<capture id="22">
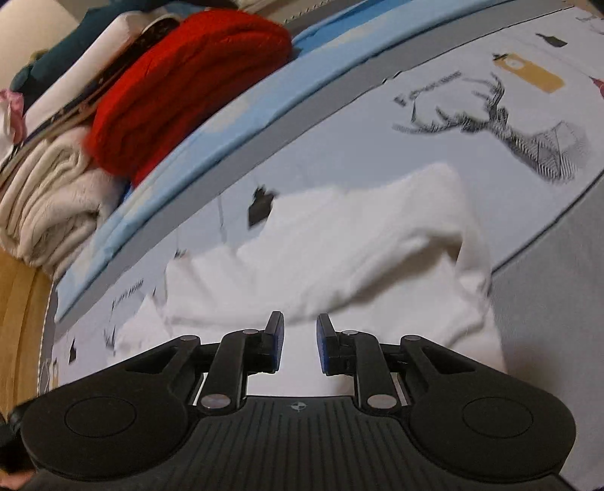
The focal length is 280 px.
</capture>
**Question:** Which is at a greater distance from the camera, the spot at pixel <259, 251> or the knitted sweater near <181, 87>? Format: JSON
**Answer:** {"result": "knitted sweater near <181, 87>"}

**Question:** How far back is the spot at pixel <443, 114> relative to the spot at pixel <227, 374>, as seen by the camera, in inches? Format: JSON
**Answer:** {"result_in": 8.2}

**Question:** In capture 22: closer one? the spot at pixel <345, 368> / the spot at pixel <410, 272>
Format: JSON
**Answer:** {"result": "spot at pixel <345, 368>"}

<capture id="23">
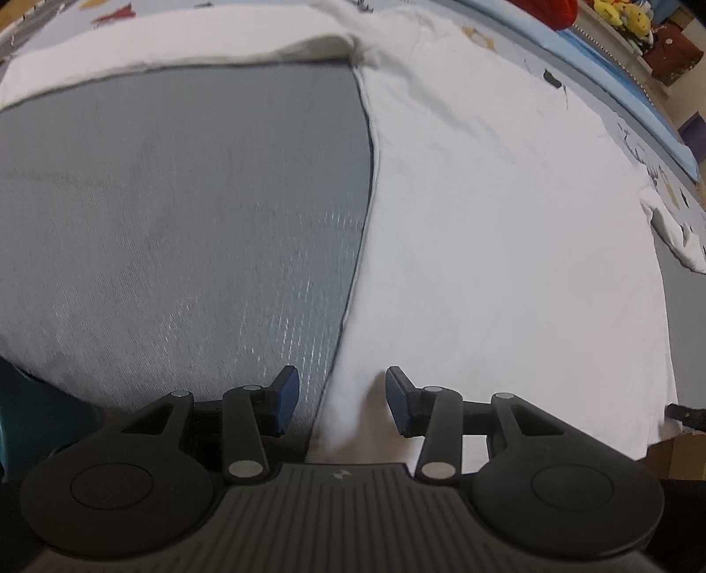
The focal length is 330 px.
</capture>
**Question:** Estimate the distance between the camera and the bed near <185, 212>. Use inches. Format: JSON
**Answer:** {"result_in": 7.5}

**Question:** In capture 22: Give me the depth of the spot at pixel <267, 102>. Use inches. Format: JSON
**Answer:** {"result_in": 19.0}

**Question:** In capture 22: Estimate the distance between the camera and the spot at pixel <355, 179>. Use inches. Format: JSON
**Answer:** {"result_in": 11.9}

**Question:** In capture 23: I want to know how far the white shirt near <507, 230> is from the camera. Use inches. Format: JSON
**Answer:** {"result_in": 9.7}

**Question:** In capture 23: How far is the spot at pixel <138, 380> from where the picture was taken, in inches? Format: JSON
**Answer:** {"result_in": 6.1}

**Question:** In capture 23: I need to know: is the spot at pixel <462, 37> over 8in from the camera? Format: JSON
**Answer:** {"result": true}

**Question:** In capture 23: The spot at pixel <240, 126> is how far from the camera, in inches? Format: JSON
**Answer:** {"result_in": 8.5}

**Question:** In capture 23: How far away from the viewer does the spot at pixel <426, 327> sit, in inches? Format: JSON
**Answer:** {"result_in": 8.0}

